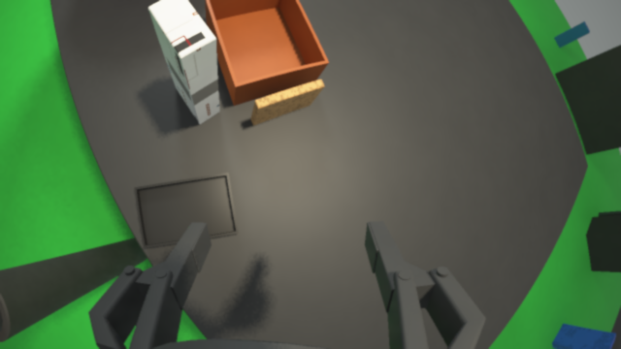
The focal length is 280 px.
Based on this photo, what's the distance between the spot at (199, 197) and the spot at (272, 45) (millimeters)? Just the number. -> 197
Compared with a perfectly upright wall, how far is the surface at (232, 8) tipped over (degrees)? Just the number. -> 0
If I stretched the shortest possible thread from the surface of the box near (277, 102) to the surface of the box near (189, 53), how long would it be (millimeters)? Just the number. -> 35
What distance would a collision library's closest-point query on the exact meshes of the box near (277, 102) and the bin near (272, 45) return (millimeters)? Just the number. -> 17
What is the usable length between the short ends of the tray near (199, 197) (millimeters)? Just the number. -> 96
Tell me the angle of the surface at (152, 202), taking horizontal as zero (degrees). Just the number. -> 0
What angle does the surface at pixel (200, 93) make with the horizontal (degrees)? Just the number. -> 90
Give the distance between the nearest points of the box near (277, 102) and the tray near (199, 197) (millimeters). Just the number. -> 59
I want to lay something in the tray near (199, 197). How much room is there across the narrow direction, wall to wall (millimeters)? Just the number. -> 57
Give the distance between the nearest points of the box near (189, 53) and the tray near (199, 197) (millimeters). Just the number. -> 58
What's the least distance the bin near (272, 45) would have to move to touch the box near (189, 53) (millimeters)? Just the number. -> 17
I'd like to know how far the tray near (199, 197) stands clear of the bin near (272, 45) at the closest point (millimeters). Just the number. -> 75
